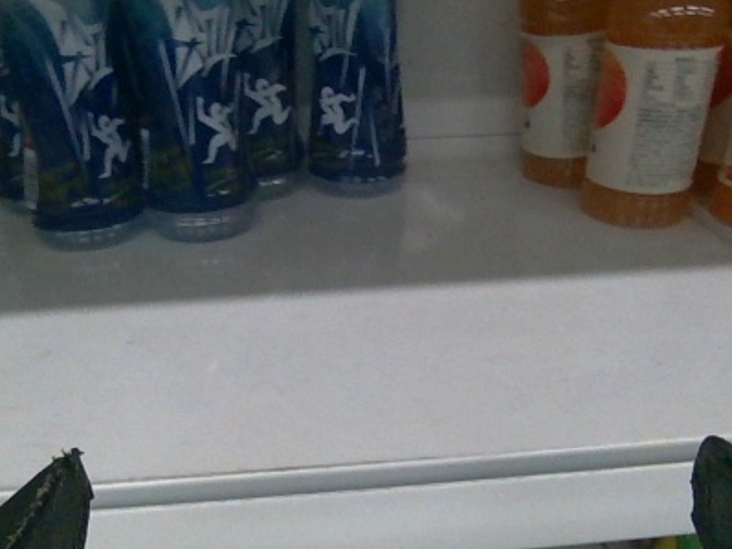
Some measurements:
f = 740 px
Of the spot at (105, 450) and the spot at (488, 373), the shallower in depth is the spot at (105, 450).
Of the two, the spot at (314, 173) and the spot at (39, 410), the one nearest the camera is the spot at (39, 410).
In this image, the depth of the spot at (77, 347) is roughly 13.0 inches.
